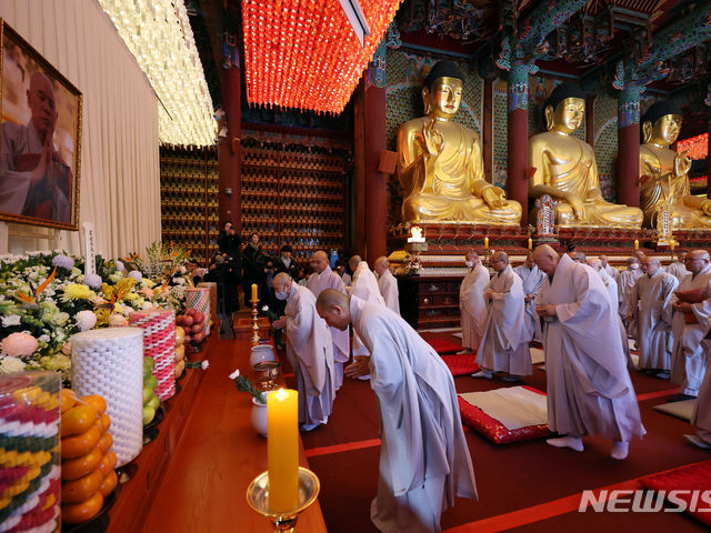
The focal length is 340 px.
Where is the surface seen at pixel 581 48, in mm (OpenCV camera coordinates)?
(6393, -6198, 9906)

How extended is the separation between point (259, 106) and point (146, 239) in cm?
671

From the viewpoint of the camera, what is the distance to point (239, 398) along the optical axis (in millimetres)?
2152

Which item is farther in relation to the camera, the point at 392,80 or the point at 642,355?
the point at 392,80

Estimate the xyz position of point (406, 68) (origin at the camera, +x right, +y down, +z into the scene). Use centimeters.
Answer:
(148, -589, 1021)

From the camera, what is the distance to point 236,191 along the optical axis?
7.08 metres

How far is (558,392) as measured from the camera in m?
2.78

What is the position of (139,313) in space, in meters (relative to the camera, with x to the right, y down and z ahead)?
(-0.86, 0.19, 1.33)

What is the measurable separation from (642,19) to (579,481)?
43.2 feet

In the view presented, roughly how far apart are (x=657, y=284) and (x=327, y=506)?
519cm

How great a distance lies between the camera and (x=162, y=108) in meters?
4.66

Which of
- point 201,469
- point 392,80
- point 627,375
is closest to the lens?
point 201,469

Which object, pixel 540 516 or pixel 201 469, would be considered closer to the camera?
pixel 201 469

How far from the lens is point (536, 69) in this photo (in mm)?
9738

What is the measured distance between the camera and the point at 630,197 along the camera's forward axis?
36.5ft

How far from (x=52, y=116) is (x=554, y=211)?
10560 mm

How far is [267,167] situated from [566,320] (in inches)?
332

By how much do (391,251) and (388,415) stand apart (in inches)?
292

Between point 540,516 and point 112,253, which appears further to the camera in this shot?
point 112,253

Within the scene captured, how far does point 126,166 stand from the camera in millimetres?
3194

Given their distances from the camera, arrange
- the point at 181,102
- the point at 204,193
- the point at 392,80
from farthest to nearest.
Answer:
the point at 392,80, the point at 204,193, the point at 181,102

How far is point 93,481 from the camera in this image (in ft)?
2.37

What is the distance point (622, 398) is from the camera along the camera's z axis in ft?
8.60
